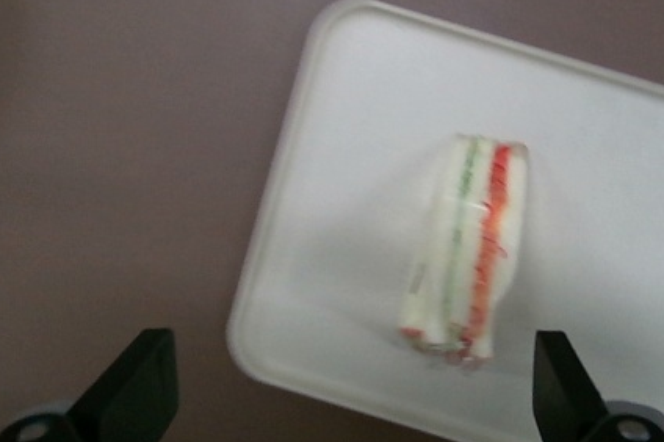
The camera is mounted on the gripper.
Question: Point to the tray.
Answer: (652, 229)

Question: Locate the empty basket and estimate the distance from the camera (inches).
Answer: no empty basket in view

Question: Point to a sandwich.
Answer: (470, 248)

